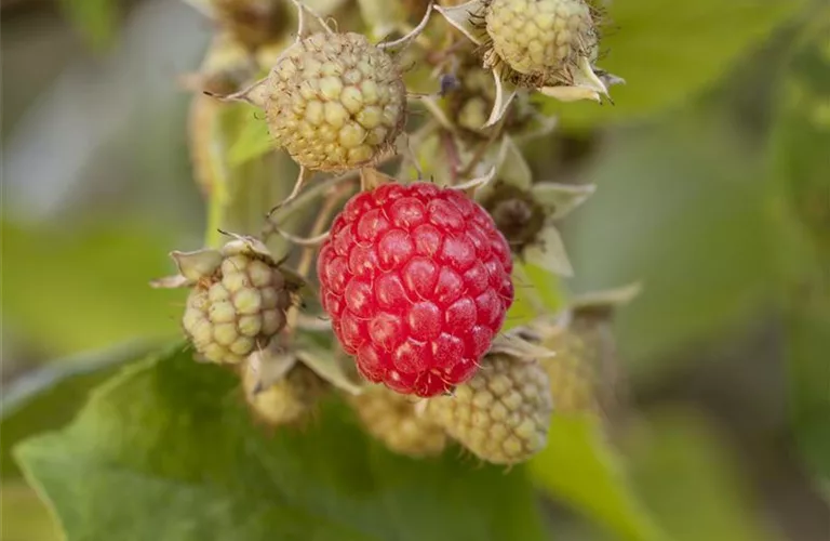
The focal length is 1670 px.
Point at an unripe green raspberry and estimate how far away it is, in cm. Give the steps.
Pixel: (335, 102)
Endpoints: (266, 100), (405, 104)
Size in pixels = √((405 - 266)² + (104 - 100)²) = 139 px
Physical size ≈ 1.3 cm
Depth = focal length × physical size / size in pixels = 1670 × 1.3 / 139 = 15.6 cm
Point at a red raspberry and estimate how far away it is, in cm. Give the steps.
Pixel: (416, 285)
Endpoints: (399, 185), (433, 395)
Size in pixels = √((433 - 399)² + (395 - 185)²) = 213 px
Physical size ≈ 2.0 cm
Depth = focal length × physical size / size in pixels = 1670 × 2.0 / 213 = 15.7 cm
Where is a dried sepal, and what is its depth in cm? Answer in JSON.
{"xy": [561, 197], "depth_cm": 18.1}
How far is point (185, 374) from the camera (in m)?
0.194
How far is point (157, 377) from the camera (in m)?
0.193
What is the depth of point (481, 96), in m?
0.175
